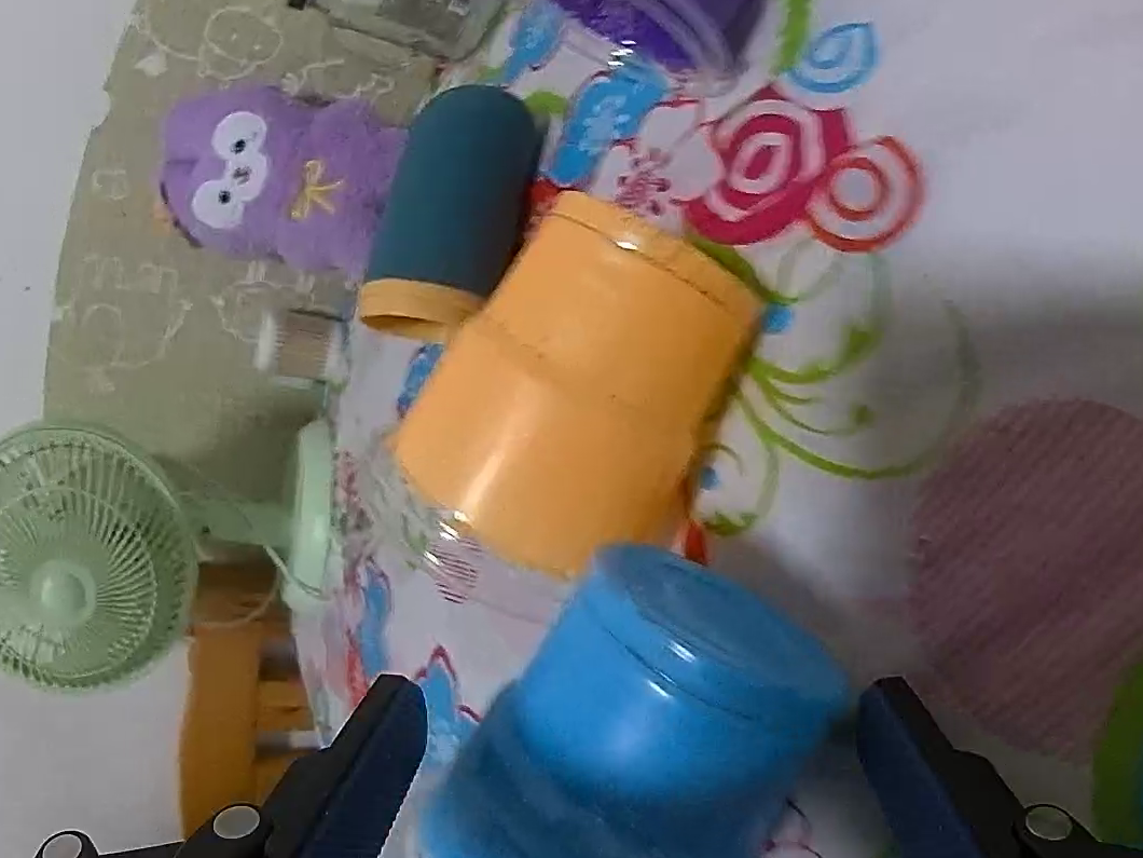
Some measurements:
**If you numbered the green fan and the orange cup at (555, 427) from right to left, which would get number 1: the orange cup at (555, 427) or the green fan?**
the orange cup

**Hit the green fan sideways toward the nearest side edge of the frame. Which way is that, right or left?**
left

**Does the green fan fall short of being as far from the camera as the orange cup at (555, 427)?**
no

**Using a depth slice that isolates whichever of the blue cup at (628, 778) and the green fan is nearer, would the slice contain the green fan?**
no

